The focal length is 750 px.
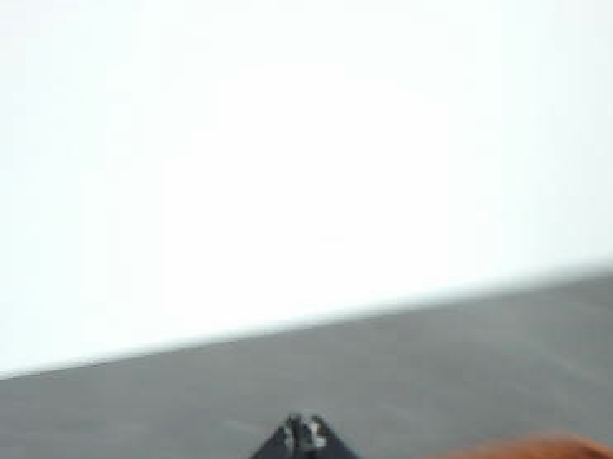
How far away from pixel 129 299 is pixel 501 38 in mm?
475

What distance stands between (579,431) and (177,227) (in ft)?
1.415

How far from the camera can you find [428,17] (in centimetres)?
77.8

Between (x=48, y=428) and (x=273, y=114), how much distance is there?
0.375m

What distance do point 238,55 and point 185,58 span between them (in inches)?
2.02

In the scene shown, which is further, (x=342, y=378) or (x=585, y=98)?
(x=585, y=98)

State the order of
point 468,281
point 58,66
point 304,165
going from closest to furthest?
point 58,66
point 304,165
point 468,281

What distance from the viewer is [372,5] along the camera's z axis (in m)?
0.763

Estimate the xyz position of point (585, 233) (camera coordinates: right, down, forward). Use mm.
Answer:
(330, 5, 894)

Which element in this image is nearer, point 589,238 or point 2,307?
point 2,307

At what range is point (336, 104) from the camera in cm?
78.3

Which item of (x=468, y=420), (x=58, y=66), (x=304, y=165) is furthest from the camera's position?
(x=304, y=165)

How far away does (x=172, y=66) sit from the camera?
73.5 cm

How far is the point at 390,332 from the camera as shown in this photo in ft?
2.628

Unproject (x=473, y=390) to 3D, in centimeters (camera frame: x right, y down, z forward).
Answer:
(15.1, 14.6, 67.1)

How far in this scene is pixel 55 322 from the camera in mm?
778

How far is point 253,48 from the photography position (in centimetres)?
74.9

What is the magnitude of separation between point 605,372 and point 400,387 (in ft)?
0.609

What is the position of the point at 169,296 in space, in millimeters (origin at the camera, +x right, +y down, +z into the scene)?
(-147, 72, 799)

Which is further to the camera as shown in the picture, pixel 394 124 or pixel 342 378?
pixel 394 124

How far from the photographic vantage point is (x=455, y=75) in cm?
80.2

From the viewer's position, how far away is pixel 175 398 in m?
0.717

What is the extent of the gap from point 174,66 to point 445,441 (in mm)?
429
